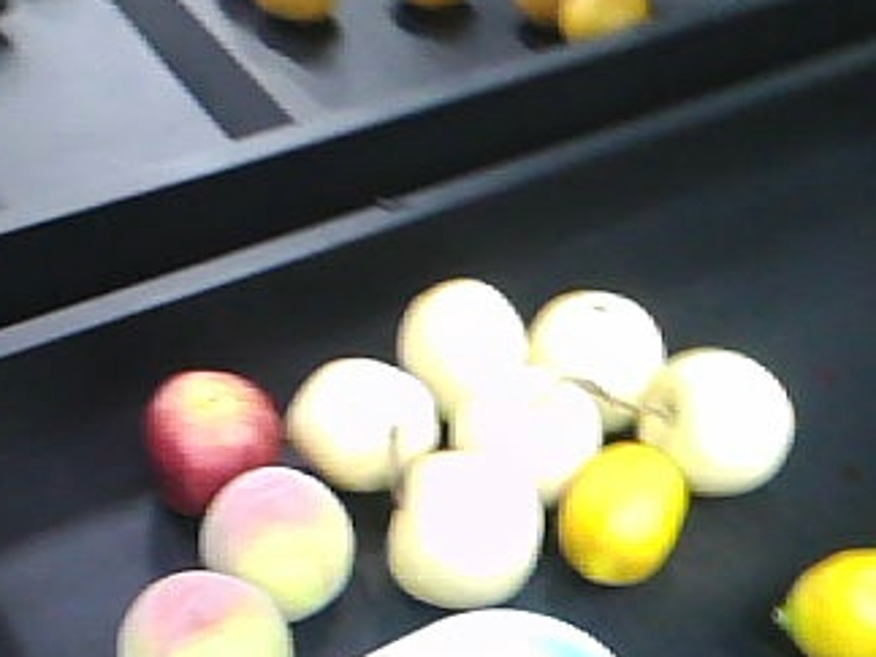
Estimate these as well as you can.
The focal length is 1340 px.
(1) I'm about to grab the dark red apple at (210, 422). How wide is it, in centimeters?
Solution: 7.4 cm
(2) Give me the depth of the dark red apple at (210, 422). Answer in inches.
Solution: 28.0 in
